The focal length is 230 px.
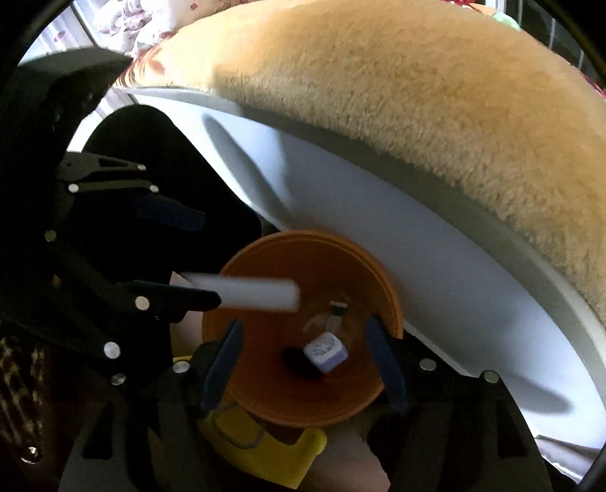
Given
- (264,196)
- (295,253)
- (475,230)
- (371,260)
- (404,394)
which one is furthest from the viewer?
(264,196)

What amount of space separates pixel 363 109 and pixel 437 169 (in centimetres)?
4.1

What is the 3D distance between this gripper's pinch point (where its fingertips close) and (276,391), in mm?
215

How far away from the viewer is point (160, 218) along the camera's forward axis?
5.44 inches

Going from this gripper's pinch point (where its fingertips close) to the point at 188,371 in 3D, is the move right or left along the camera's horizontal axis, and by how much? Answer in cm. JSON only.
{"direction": "left", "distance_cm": 4.3}

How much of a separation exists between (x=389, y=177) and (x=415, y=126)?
0.040m

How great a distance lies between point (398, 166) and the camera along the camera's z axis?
3.89 inches

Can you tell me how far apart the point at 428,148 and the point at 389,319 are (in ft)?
0.676

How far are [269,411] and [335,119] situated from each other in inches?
11.21

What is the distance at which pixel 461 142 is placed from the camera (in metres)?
0.063

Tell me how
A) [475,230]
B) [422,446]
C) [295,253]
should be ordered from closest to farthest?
[422,446]
[475,230]
[295,253]

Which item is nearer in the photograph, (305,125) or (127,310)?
(127,310)

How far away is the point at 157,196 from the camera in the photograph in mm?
127

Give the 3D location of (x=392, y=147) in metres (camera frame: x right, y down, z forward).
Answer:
(0.039, -0.051, 0.089)

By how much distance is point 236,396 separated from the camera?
227mm

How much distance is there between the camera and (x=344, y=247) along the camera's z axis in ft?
0.876

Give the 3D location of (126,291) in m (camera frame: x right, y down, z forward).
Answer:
(-0.075, 0.012, 0.076)

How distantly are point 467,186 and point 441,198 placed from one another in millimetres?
21

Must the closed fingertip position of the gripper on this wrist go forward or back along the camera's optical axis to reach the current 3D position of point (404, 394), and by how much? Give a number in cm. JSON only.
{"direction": "back", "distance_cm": 6.6}

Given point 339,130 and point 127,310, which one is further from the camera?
point 339,130

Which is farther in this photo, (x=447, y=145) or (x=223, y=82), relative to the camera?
(x=223, y=82)

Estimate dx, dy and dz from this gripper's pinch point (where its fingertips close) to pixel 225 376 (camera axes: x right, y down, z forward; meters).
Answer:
(-0.034, 0.011, -0.044)

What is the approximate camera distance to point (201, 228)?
0.161 m

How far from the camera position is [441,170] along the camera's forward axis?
7.8 centimetres

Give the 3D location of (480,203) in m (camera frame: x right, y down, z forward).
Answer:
(0.072, -0.024, 0.074)

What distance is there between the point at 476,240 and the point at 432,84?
0.079m

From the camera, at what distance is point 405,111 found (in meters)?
0.071
